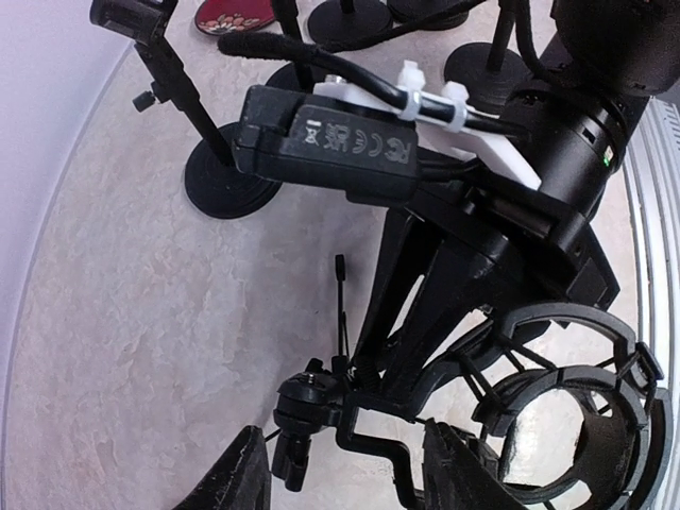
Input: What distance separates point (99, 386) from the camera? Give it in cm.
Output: About 32.1 centimeters.
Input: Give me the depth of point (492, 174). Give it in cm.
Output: About 12.0 centimeters.
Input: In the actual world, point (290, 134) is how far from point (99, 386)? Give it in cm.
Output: About 37.4 centimeters.
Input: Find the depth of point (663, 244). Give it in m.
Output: About 0.298 meters.
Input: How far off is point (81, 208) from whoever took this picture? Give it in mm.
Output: About 394 millimeters.
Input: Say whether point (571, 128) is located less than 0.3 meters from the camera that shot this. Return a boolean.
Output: True
